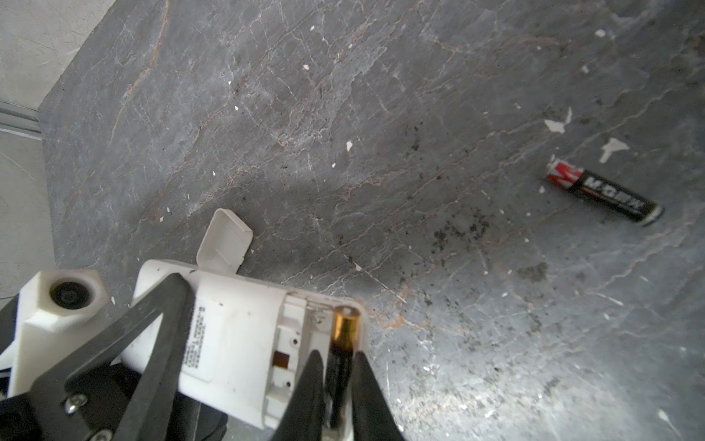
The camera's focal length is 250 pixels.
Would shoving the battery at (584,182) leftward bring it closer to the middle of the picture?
yes
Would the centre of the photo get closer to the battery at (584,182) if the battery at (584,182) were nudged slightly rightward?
no
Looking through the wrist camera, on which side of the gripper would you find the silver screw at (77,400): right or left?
left
